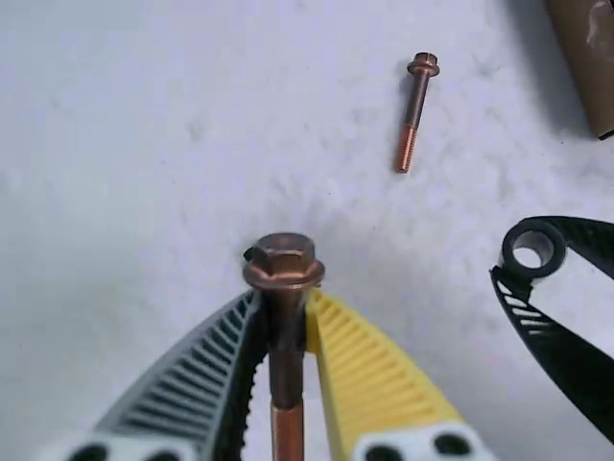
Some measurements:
* **nearer item, the spot at pixel (381, 380) vs the spot at pixel (240, 205):** spot at pixel (381, 380)
* **nearer item, the spot at pixel (479, 274) vs the spot at pixel (161, 435):** spot at pixel (161, 435)
* **range the spot at pixel (240, 205) to the spot at pixel (317, 47) (mm):** 117
* **the spot at pixel (436, 347) camera distance (mm):** 266
